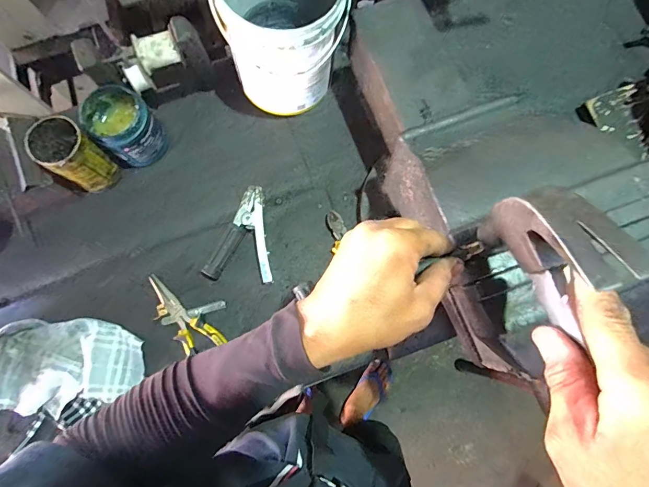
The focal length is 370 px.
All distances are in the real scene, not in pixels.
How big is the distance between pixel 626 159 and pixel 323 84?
0.428m

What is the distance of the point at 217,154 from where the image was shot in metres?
0.636

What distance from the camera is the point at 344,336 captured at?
0.254m

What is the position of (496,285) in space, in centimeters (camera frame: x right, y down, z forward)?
(14.3, 3.4, 31.1)

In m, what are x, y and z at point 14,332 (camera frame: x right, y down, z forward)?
(-0.465, 0.133, 0.562)

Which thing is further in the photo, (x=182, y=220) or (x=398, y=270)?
(x=182, y=220)

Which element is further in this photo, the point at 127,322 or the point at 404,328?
the point at 127,322

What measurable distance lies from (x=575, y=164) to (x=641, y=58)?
0.530 metres

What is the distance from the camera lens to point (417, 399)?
53.10 inches

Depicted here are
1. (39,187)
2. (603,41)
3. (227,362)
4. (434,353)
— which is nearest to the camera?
(227,362)

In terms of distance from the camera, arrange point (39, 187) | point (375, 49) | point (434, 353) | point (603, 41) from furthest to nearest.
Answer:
point (434, 353) > point (603, 41) > point (39, 187) > point (375, 49)

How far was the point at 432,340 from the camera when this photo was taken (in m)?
0.573

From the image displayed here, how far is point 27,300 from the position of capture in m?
0.601

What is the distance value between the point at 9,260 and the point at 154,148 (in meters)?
0.299

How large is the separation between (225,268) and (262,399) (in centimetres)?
33.5

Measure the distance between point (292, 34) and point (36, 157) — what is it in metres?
0.409

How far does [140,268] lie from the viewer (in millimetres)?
602

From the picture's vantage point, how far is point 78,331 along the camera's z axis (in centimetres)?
57.4

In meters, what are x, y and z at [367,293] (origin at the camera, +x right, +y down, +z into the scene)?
(0.029, 0.034, 0.251)

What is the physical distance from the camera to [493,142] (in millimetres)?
389

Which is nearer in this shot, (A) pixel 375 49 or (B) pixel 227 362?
(B) pixel 227 362

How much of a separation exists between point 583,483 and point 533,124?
1.121 feet

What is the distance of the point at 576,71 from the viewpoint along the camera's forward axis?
679 mm
